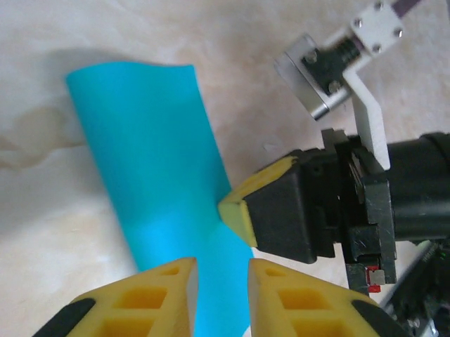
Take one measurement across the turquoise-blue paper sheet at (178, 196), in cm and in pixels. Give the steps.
Real span: about 8.1 cm
Edges: (117, 216), (228, 181)
Span in pixels = sqrt((228 - 117)^2 + (216 - 181)^2) = 116 px
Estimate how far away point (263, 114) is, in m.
0.226
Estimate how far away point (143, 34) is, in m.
0.176
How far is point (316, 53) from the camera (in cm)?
13.0
